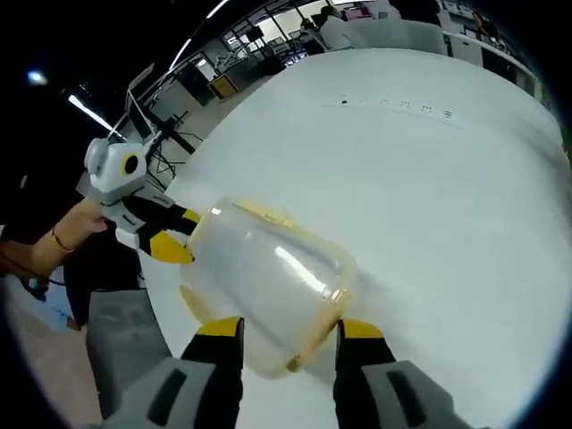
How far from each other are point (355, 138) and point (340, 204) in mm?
123

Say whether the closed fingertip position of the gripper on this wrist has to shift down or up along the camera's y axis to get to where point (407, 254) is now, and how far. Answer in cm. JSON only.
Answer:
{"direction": "up", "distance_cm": 3.2}

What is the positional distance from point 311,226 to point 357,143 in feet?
0.489

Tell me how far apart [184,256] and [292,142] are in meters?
0.264

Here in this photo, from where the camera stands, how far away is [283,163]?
11.82 inches

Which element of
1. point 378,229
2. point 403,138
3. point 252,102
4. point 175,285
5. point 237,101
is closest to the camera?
point 378,229

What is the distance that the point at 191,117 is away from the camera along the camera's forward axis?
15.058 ft

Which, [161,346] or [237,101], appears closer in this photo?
[161,346]

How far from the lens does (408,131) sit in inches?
8.40

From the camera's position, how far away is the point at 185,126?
4.335 metres

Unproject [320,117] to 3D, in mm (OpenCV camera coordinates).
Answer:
(64, -224, 320)

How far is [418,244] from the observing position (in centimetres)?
15.5

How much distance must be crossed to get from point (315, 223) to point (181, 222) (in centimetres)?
17.4

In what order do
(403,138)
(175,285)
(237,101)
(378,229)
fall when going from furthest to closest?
(237,101), (175,285), (403,138), (378,229)

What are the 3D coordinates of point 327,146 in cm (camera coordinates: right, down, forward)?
(6.3, -13.5, 27.3)

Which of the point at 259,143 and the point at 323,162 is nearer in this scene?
the point at 323,162

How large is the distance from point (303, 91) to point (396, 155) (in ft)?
1.230

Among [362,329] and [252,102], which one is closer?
[362,329]

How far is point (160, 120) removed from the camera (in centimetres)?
57.6

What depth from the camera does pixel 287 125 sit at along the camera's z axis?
1.174ft

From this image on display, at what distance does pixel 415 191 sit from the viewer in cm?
17.7

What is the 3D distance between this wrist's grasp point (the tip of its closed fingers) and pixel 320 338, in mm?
26

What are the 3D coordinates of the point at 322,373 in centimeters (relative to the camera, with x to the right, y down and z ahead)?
(3.3, 13.9, 14.3)

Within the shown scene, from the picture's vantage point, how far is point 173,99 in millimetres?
3741

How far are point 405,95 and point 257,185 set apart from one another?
1.162 feet

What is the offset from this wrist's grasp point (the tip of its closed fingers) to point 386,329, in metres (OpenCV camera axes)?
(0.079, 0.035, 0.011)

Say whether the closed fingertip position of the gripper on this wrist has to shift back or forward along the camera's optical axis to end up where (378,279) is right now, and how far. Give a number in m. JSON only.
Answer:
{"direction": "forward", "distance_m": 0.035}
